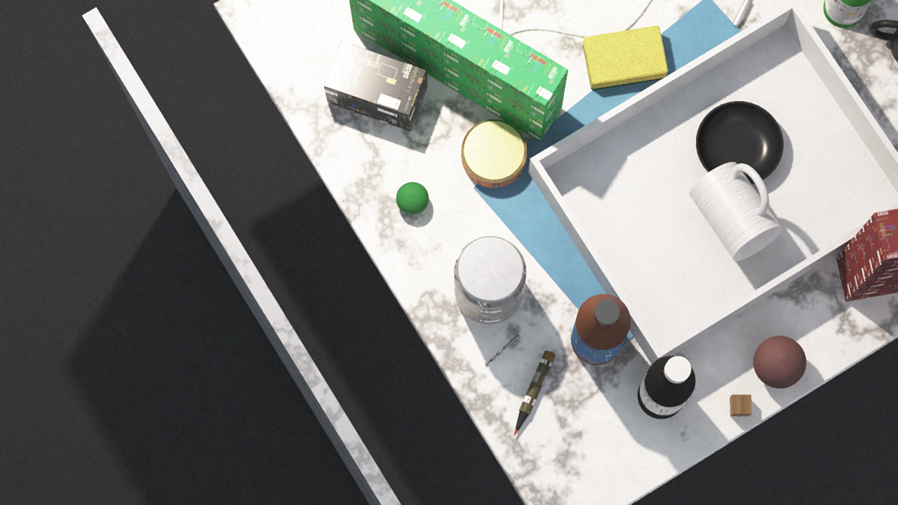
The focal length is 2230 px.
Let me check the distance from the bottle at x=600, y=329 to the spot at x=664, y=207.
1 ft
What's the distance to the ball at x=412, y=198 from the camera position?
9 ft
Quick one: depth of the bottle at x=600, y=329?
9 ft
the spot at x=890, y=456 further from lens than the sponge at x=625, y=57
yes
